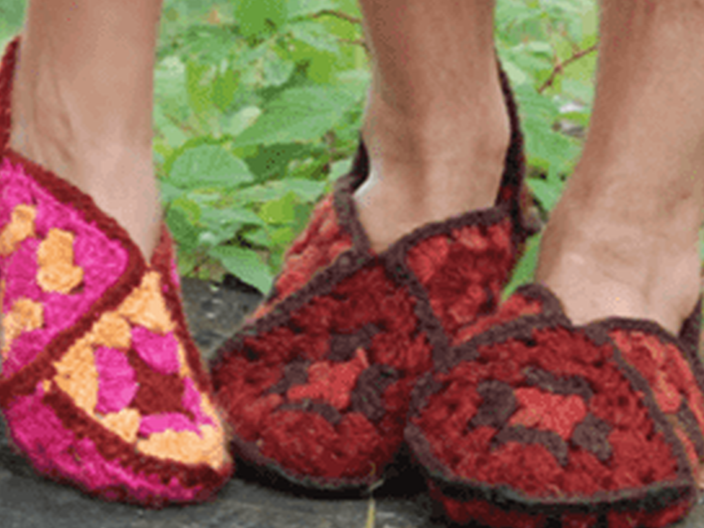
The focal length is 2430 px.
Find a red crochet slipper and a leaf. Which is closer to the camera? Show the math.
Red crochet slipper: at (76, 317), depth ≈ 107.5 cm
Leaf: at (301, 115), depth ≈ 126.3 cm
Depths: 107.5 < 126.3
Closer: red crochet slipper
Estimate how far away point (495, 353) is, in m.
1.049
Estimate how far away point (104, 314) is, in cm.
107.5
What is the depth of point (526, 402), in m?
1.028
